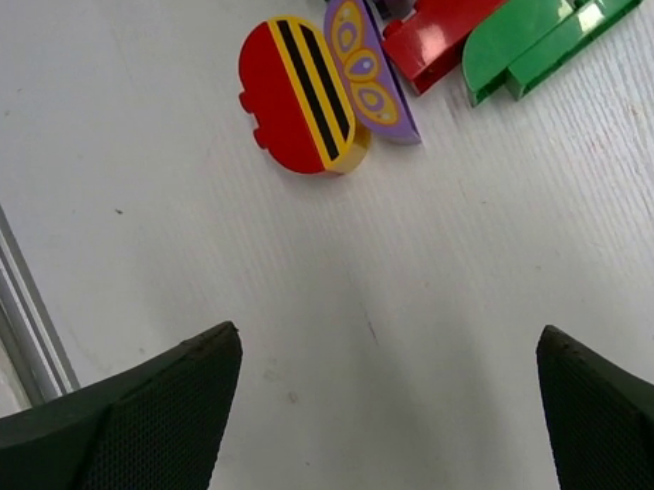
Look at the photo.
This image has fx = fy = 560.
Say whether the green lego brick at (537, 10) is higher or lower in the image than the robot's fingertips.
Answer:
higher
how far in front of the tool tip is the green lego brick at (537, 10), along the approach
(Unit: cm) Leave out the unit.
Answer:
12.4
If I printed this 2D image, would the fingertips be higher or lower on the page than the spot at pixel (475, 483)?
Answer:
higher
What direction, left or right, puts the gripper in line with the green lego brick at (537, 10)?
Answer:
right
